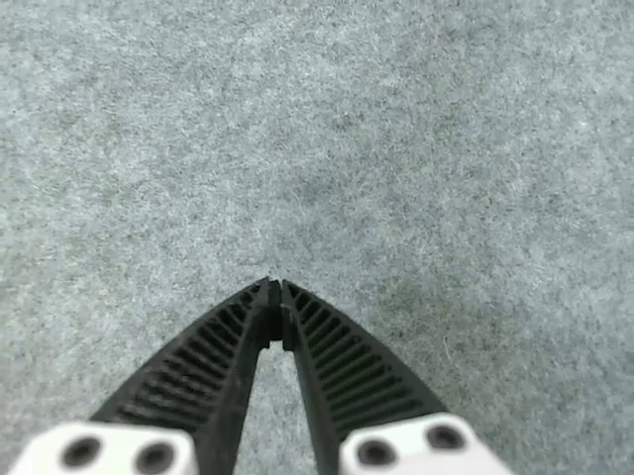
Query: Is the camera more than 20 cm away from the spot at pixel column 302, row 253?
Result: no
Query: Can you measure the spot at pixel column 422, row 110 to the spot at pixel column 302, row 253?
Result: about 7.2 cm
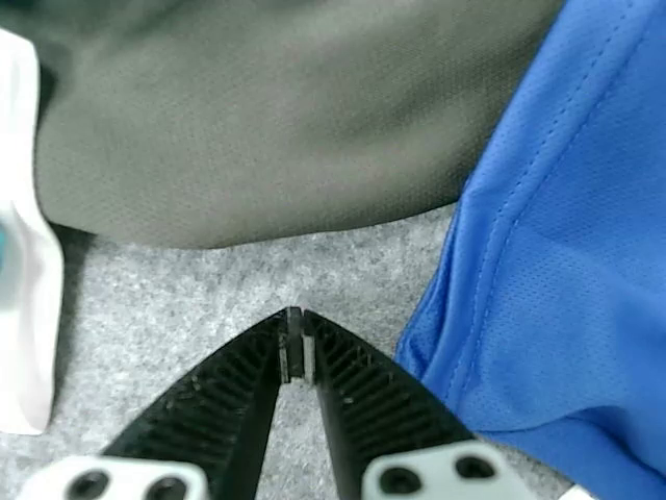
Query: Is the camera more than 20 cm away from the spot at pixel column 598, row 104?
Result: no
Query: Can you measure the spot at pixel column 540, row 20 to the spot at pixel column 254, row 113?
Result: about 7.8 cm
